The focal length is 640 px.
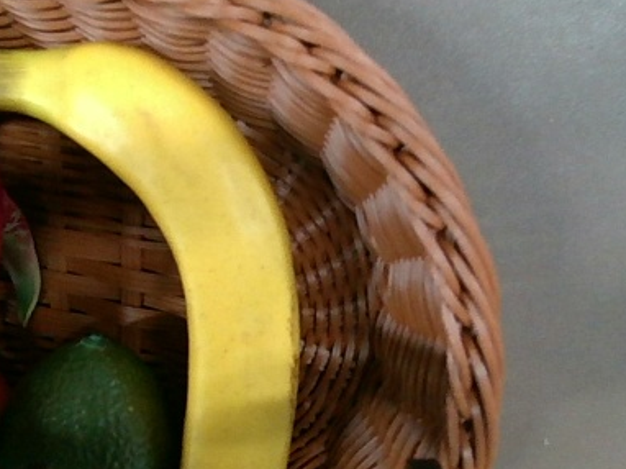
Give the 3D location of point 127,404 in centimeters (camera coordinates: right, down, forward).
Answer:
(-6.0, 5.4, 19.9)

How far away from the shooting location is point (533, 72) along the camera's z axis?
21.5 centimetres

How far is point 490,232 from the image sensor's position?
0.745 feet

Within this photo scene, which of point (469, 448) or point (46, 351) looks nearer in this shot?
point (469, 448)

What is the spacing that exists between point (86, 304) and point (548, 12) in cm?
19.4

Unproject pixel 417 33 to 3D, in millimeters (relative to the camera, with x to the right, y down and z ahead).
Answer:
(34, -67, 215)

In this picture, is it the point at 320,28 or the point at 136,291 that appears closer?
the point at 320,28

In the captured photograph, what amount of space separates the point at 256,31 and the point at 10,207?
0.120 metres

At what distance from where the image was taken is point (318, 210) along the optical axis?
0.730 ft

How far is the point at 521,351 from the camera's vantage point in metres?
0.236

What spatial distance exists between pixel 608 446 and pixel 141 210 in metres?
0.195

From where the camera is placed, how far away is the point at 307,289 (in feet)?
0.743

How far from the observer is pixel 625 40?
0.688ft

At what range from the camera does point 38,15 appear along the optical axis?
0.606ft

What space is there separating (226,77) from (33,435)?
128 millimetres

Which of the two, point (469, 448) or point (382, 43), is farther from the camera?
point (382, 43)

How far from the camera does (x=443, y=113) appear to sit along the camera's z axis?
0.722ft

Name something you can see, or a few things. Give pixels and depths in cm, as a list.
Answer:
- dark green fruit (90, 456): 19.3 cm
- banana (222, 307): 18.7 cm
- basket (403, 261): 19.2 cm
